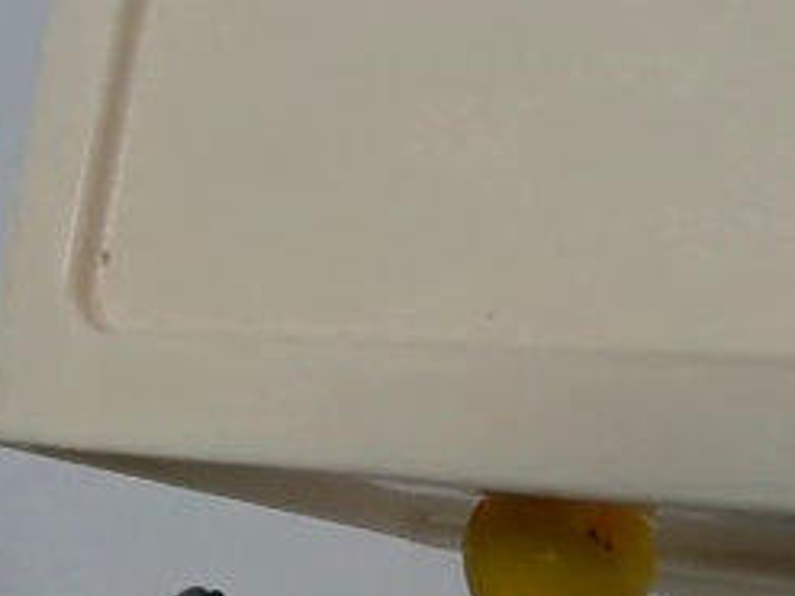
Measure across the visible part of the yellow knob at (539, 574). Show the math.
Actual size ≈ 1.8 cm
Edges: (465, 568), (651, 585)
Apparent size = √((651 - 465)² + (585 - 568)²) = 187 px
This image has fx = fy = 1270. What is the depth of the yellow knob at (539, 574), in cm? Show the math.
Depth = focal length × actual size / apparent size = 1270 × 1.8 / 187 = 12.2 cm
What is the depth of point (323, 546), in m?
0.371
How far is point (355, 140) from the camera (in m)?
0.097
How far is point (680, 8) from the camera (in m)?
0.087
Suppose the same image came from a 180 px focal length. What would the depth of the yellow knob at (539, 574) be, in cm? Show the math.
Depth = focal length × actual size / apparent size = 180 × 1.8 / 187 = 1.7 cm
